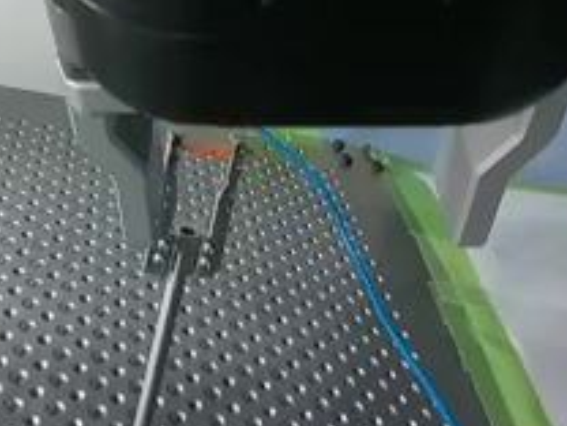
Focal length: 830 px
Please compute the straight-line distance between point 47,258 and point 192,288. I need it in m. My estimate is 0.091 m.
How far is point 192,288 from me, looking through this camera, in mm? About 514 mm from the camera.
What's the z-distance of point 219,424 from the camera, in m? I'd estimate 0.424 m.
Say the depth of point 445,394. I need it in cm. 49.0 cm from the camera.
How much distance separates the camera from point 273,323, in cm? That's 50.4 cm.
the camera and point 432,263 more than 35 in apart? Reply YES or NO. NO.
